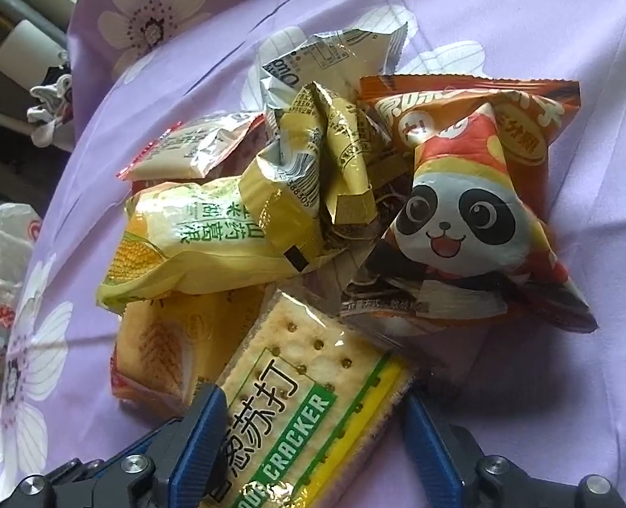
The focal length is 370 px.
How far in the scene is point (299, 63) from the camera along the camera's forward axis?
14.1 centimetres

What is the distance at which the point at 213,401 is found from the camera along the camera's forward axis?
10.3cm

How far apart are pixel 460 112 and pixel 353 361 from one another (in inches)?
3.25

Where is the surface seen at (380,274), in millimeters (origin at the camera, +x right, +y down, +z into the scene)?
(20, 6, 106)

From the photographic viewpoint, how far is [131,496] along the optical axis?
6.0cm

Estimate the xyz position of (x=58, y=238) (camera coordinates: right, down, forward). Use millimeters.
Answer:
(-247, -23, 301)

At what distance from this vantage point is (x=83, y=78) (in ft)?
1.486

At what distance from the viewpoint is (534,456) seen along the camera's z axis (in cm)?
8.4

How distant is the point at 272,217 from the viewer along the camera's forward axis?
0.122 meters

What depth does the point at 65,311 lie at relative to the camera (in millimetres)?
248

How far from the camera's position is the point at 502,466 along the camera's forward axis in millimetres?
68

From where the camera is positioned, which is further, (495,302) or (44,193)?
(44,193)

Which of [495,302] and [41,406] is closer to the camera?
[495,302]

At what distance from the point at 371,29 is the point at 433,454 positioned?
0.791ft

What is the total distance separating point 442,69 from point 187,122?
17.3cm

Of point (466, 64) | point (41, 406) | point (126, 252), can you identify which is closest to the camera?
point (126, 252)

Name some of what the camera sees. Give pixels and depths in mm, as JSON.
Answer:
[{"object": "panda packet", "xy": [465, 235], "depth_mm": 86}, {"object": "pack", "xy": [297, 426], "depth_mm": 106}]

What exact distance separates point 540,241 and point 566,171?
6.4 cm
